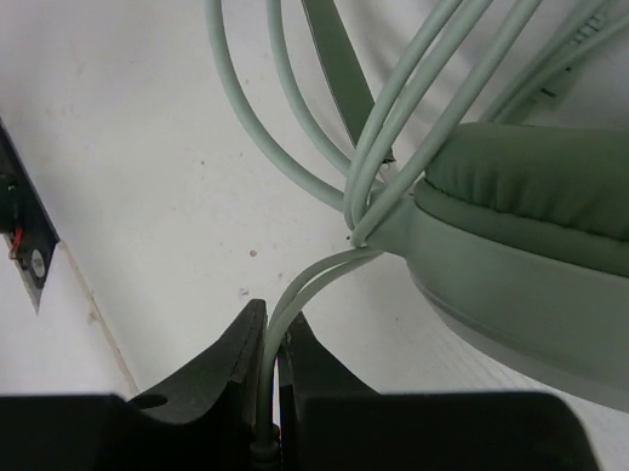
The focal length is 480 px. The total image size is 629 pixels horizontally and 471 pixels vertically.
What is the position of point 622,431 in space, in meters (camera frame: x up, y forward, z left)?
(-0.068, 0.169, -0.107)

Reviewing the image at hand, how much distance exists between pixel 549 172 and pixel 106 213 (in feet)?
1.227

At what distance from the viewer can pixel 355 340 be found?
240mm

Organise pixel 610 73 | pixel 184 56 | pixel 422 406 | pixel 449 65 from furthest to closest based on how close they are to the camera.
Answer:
pixel 184 56 → pixel 449 65 → pixel 610 73 → pixel 422 406

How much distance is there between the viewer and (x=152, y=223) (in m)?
0.352

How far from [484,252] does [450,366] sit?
0.376ft

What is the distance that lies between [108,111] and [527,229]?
14.13 inches

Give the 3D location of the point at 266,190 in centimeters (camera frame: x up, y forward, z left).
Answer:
(2.5, 27.0, 2.7)

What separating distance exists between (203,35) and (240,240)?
12.7 cm

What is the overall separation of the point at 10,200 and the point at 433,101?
47.9 cm

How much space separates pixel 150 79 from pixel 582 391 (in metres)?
0.320

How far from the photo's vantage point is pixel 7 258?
0.578 m

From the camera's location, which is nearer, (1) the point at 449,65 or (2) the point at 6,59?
(1) the point at 449,65

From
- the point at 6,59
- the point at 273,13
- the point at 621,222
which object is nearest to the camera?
the point at 621,222

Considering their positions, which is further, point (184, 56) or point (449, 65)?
point (184, 56)

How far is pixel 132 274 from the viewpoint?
38.0cm

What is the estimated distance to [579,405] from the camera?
0.176 m

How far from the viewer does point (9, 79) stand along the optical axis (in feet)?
1.676

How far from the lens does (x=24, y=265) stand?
21.24 inches

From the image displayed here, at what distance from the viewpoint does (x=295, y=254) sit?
0.261 meters

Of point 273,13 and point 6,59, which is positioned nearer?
point 273,13

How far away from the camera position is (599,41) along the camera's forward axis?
0.162m

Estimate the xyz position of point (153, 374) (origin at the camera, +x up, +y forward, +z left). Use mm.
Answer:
(-113, 377, 130)
